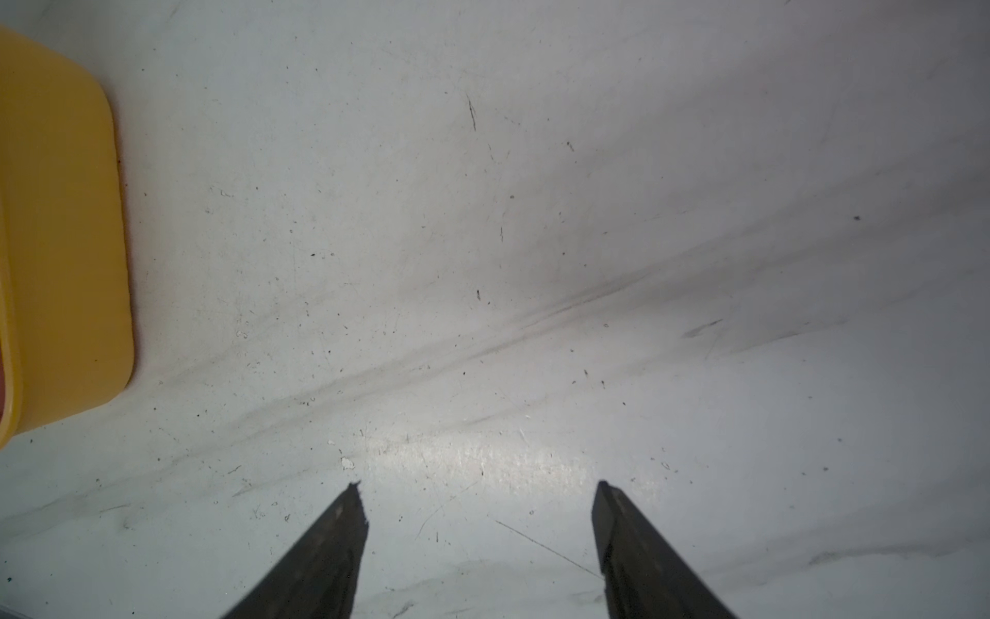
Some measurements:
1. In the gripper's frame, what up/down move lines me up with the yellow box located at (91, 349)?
down: 3.2 centimeters
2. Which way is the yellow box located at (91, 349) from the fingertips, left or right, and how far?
left: 25.1 centimeters
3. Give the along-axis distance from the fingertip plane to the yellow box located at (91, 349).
12.2 centimeters
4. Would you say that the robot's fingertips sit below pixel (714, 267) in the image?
yes
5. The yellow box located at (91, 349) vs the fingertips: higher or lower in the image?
higher
